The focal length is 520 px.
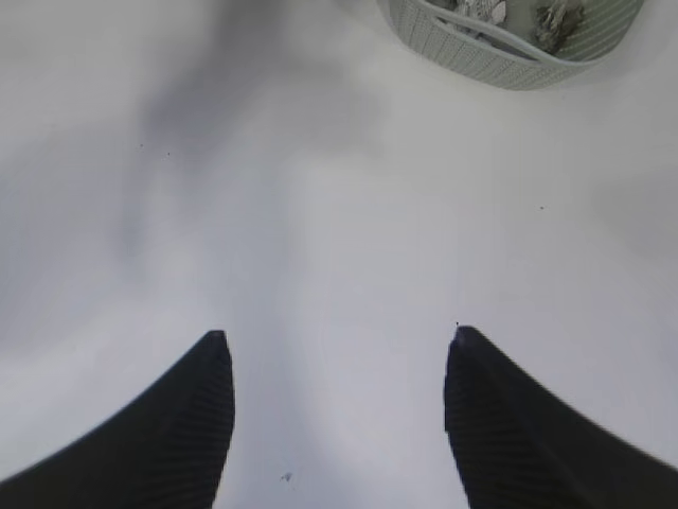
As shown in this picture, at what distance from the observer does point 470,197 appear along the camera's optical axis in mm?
387

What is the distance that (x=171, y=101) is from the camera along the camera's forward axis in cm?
38.2

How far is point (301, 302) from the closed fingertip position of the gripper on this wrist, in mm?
258

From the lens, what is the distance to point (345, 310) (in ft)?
1.24

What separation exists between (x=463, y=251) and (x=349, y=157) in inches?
4.32

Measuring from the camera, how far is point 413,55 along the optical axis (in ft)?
1.29

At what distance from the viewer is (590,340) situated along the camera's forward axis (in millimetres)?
384

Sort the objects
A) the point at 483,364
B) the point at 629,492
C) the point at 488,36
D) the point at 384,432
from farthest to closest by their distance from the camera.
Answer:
the point at 384,432, the point at 488,36, the point at 483,364, the point at 629,492

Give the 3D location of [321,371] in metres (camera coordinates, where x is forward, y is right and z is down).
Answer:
(0.374, -0.014, 0.099)

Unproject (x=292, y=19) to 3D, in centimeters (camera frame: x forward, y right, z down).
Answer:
(39.0, -3.6, -16.0)

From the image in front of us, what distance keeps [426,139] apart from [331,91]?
0.08 meters

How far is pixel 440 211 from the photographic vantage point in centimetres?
38.6

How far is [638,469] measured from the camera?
0.07 metres

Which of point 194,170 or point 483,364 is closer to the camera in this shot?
point 483,364

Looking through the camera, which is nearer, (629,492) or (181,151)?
(629,492)

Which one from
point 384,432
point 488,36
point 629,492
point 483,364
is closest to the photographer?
point 629,492

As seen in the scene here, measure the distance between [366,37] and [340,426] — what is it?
28.6cm

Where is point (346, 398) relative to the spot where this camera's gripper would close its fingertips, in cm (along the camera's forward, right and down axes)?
(25.3, 0.5, 9.2)

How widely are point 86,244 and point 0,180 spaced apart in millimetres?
76

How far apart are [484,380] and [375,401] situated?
297 millimetres

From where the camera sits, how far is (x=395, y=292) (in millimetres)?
380

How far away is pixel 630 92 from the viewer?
39.7 centimetres

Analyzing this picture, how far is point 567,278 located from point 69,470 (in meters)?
0.38

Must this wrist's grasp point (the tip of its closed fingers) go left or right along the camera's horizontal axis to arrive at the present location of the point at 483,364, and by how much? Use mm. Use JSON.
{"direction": "right", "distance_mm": 28}

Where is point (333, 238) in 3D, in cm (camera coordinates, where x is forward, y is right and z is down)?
(38.1, -0.6, 0.3)

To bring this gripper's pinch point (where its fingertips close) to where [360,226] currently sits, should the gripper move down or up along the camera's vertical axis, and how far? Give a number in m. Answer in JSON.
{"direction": "up", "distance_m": 0.031}

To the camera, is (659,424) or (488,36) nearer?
(488,36)
